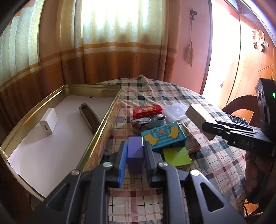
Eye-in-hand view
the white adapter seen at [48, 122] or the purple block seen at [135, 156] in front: the purple block
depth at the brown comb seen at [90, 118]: 195mm
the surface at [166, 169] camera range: 70mm
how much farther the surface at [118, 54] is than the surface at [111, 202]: 482mm
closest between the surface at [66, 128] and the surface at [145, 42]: the surface at [66, 128]
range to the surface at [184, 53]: 709mm
